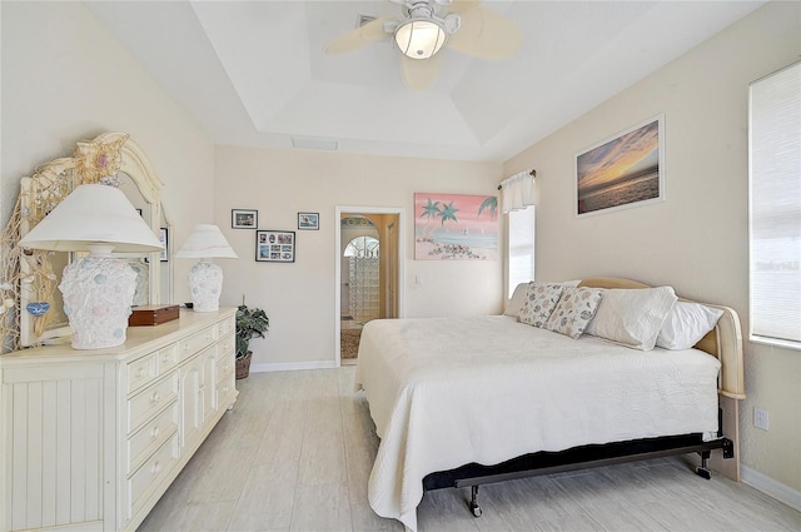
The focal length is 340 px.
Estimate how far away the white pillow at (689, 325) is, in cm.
197.1
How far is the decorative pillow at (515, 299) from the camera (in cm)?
330.4
